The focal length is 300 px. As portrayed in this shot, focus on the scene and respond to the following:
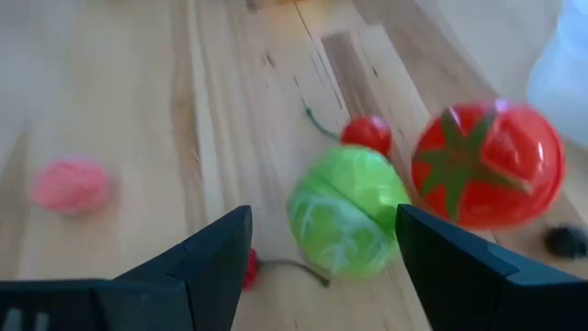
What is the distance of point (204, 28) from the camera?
21.3 cm

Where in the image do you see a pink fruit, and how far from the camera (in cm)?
[71, 184], 13.8 cm

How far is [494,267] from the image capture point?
6.1 centimetres

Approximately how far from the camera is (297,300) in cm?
13.1

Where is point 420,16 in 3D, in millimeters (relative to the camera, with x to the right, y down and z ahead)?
(84, -105, 206)

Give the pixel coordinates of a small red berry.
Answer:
(366,131)

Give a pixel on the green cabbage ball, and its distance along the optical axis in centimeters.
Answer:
(350,211), 11.1 centimeters

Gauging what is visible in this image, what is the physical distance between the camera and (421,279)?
3.45 inches

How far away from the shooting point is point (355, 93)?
179 mm

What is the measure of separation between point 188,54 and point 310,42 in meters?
0.083

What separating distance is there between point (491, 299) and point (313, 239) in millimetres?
65

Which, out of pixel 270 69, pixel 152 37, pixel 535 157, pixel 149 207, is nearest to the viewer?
pixel 535 157

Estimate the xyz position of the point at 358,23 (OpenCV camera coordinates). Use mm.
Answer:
(42, -99, 206)

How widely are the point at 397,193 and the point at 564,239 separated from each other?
8.2 centimetres

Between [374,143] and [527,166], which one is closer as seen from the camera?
[527,166]

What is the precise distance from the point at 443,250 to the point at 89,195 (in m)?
0.155

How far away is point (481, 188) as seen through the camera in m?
0.110

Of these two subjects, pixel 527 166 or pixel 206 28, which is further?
pixel 206 28

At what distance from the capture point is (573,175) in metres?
0.149

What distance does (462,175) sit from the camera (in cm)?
11.4

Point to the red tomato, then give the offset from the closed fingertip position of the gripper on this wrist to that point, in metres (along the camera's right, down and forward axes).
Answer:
(487, 165), offset (0.058, -0.019, -0.002)
